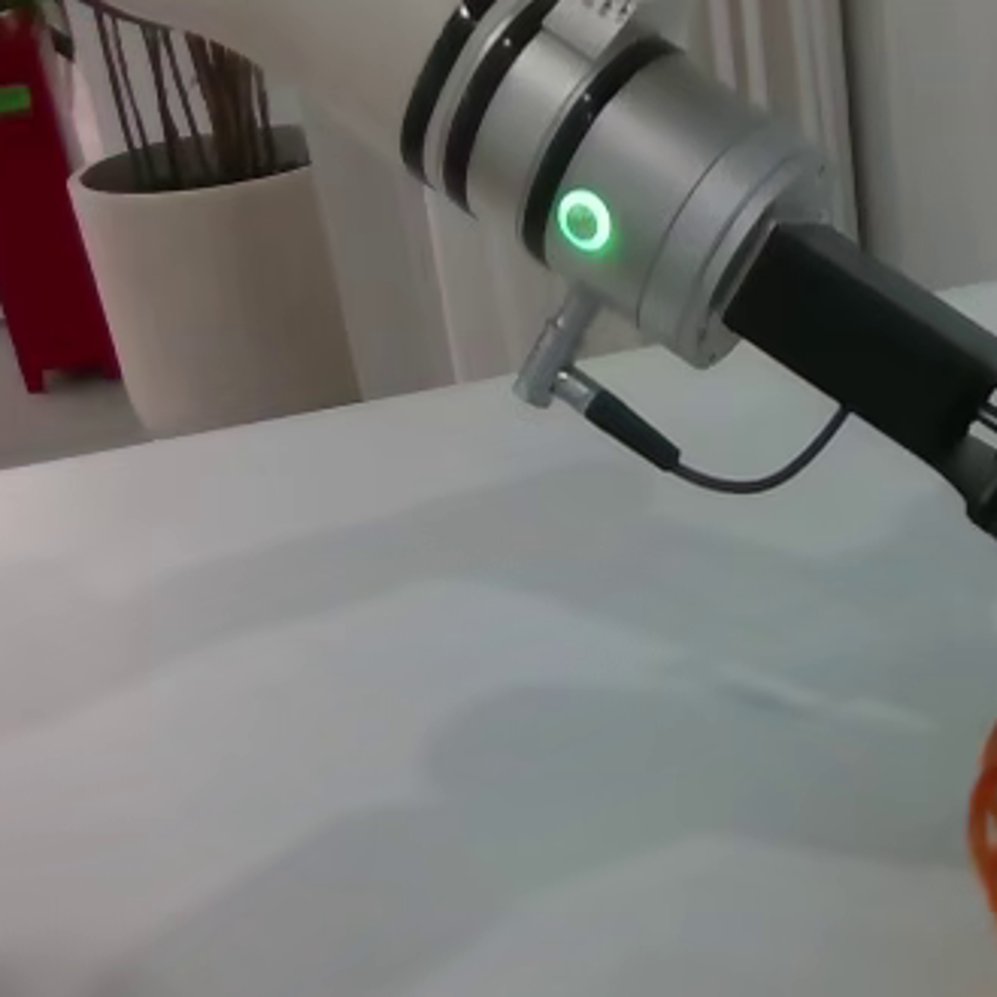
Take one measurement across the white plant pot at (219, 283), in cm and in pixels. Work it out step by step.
Actual size ≈ 26.6 cm
Opposite edges: (104, 308), (328, 257)
Size in the image = √((328 − 104)² + (308 − 257)²) = 230 px
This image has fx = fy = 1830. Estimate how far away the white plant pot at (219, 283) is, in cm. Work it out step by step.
Distance = focal length × actual size / size in the image = 1830 × 26.6 / 230 = 211.6 cm
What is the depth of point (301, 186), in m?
2.19
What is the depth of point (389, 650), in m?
0.56
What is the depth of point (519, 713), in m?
0.52
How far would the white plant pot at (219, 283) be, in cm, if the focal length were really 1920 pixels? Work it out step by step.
Distance = focal length × actual size / size in the image = 1920 × 26.6 / 230 = 222.1 cm
